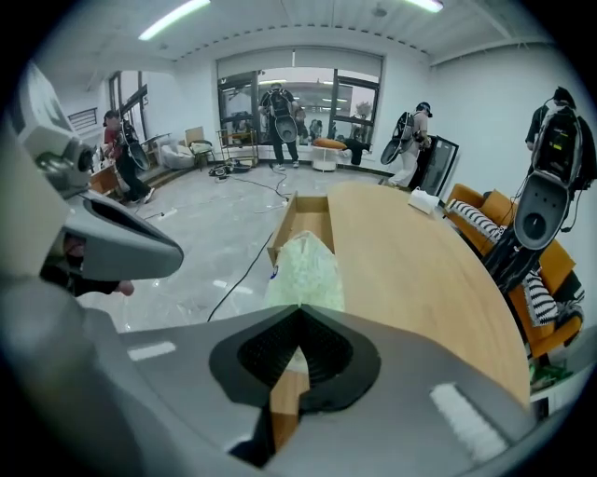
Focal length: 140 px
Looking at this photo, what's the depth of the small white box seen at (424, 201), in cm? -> 43.1 cm or so.
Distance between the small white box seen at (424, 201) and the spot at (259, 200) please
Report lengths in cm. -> About 136.2 cm apart.
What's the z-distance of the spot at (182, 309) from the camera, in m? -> 0.539 m.
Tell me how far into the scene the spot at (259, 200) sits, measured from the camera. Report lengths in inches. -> Looks like 56.0 in.
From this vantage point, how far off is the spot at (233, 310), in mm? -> Close to 575 mm.
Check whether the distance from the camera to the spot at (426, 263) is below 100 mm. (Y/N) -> N
